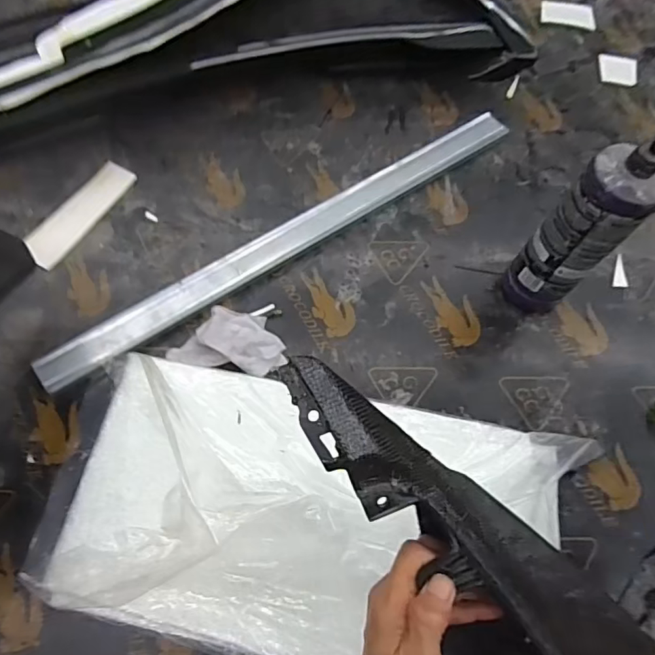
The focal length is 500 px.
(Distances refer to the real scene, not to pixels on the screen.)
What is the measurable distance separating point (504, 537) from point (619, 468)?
394 mm

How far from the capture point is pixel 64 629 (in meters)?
0.459

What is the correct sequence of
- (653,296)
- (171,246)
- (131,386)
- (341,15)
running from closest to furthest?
(131,386) → (171,246) → (653,296) → (341,15)

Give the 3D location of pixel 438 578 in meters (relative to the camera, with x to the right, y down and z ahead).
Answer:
(0.065, 0.153, 0.301)

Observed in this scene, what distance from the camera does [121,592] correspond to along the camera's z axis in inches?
17.72

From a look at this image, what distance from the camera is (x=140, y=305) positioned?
2.113 ft

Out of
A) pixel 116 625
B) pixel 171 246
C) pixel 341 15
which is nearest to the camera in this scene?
pixel 116 625

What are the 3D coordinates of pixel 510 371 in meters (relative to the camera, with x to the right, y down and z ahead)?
(0.229, 0.064, 0.704)

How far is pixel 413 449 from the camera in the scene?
0.316 metres

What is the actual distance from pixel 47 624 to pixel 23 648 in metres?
0.033

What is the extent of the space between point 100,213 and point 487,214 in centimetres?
57.0

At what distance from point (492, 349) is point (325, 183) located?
1.145ft

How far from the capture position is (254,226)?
759mm

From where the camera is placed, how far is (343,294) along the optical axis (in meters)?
0.723

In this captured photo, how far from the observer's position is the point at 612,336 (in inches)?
29.37

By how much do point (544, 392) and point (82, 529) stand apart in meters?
0.588

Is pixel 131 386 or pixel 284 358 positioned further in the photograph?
pixel 284 358

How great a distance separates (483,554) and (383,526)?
159 millimetres

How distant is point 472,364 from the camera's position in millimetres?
697

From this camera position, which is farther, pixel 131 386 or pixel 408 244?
pixel 408 244

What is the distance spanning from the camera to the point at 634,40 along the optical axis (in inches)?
42.12

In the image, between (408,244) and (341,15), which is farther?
(341,15)

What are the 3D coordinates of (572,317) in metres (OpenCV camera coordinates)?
(0.321, -0.005, 0.756)
